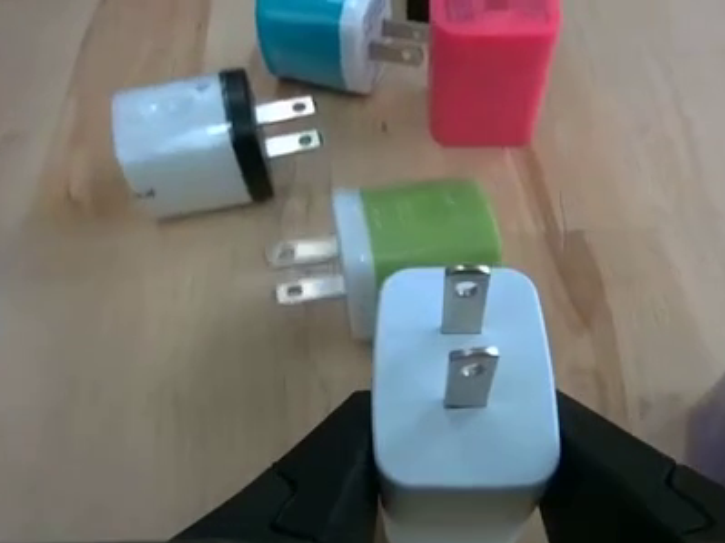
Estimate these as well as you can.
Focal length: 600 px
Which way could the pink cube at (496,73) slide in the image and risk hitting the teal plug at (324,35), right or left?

left

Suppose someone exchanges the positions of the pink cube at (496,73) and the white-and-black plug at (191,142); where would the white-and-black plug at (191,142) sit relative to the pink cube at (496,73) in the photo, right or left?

right

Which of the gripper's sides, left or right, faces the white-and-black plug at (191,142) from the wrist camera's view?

left

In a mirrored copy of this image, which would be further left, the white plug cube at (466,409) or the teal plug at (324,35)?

the white plug cube

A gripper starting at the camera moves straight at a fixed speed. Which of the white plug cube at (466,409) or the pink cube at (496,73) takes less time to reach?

the white plug cube

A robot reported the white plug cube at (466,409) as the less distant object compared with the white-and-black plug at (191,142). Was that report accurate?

yes

